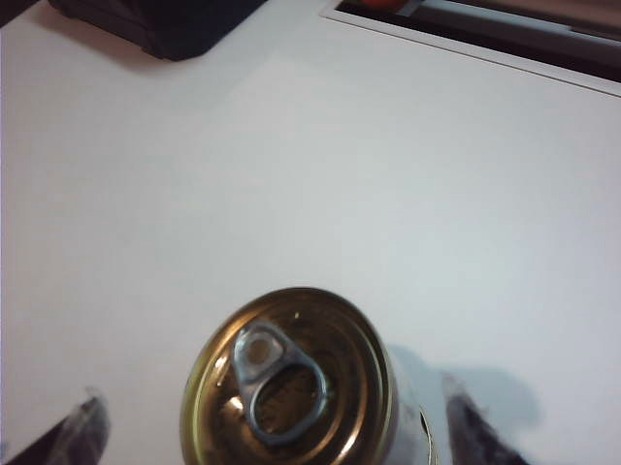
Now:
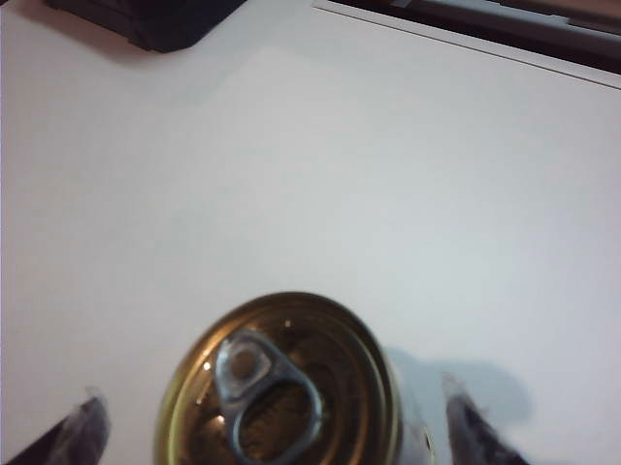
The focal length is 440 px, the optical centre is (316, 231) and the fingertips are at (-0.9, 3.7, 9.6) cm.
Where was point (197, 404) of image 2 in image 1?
[217, 386]
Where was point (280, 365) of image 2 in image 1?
[291, 351]
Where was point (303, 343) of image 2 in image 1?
[310, 332]
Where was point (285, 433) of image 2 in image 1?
[296, 410]
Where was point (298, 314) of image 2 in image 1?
[306, 307]
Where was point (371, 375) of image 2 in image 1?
[370, 359]
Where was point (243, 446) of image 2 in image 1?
[258, 421]
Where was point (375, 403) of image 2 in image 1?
[374, 383]
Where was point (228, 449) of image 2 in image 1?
[246, 423]
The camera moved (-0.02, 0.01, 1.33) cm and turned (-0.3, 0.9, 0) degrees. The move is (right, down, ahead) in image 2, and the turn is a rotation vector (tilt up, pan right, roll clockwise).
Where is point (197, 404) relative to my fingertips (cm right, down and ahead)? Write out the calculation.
Same point in image 1: (217, 386)
Lens distortion: small
With the camera's turn undone = (217, 386) rotated by (0.3, -0.9, 0) degrees = (210, 384)
Shift in y = 384 - 404 = -20 px
Pixels from centre = 384 - 231 = 153 px
Depth = (focal length * move down - pixels from centre * move ahead) / shift = (440 * 0.01 - 153 * 1.33) / (-20) = (4.4 - 203.49) / (-20) = -199.09 / (-20) = 10.0 cm
Right of the camera = (x - centre x) * depth / focal length = (197 - 316) * 10.0 / 440 = -2.7 cm
Down from the camera = (y - centre y) * depth / focal length = (404 - 231) * 10.0 / 440 = 3.9 cm
Offset = (right, down, depth) - fingertips = (-2.7, 3.9, 10.0) - (-0.9, 3.7, 9.6) = (-1.8, 0.2, 0.4) cm
Would closing now pinch that exact spot? yes
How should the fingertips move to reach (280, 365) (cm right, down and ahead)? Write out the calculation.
Same point in image 1: (291, 351)
Lens distortion: small
With the camera's turn undone = (291, 351) rotated by (0.3, -0.9, 0) degrees = (284, 349)
Shift in y = 349 - 365 = -16 px
Pixels from centre = 349 - 231 = 118 px
Depth = (focal length * move down - pixels from centre * move ahead) / shift = (440 * 0.01 - 118 * 1.33) / (-16) = (4.4 - 156.94) / (-16) = -152.54 / (-16) = 9.5 cm
Right of the camera = (x - centre x) * depth / focal length = (280 - 316) * 9.5 / 440 = -0.8 cm
Down from the camera = (y - centre y) * depth / focal length = (365 - 231) * 9.5 / 440 = 2.9 cm
Offset = (right, down, depth) - fingertips = (-0.8, 2.9, 9.5) - (-0.9, 3.7, 9.6) = (0.1, -0.8, -0.1) cm
Would closing now pinch that exact spot? yes
